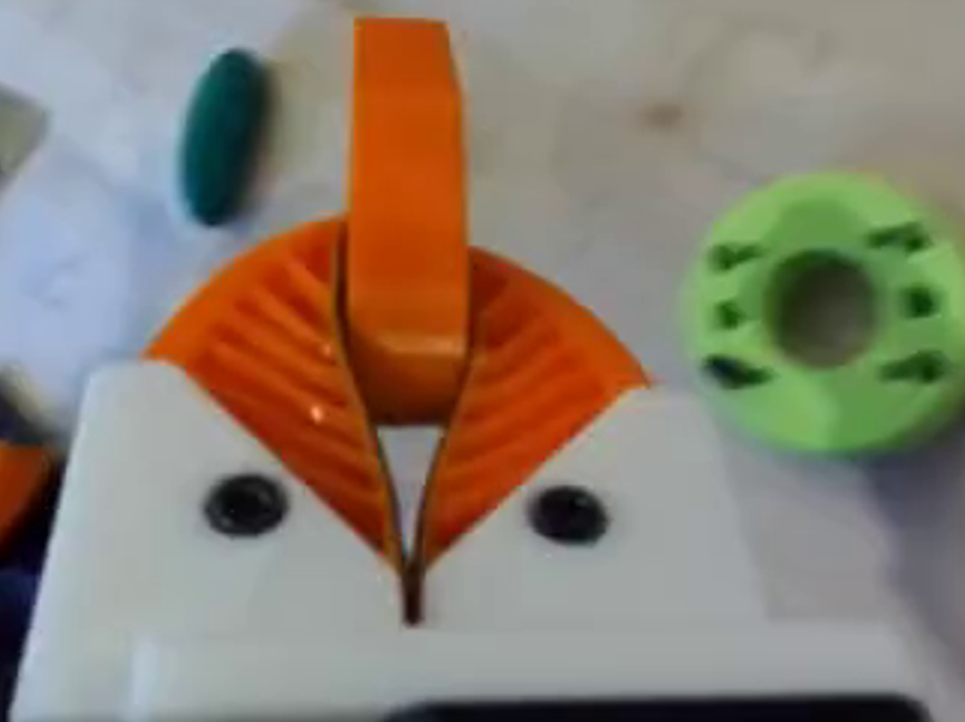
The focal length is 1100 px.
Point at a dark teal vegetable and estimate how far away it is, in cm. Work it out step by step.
Location: (220, 136)
Endpoints: (198, 220), (246, 53)
Apparent span = sqrt((246 - 198)**2 + (220 - 53)**2) = 174 px
Actual span ~ 8.9 cm
Distance from the camera = focal length * actual span / apparent span = 1100 * 8.9 / 174 = 56.3 cm
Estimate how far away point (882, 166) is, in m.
0.362
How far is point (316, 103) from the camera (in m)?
0.541
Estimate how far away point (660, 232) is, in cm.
40.6
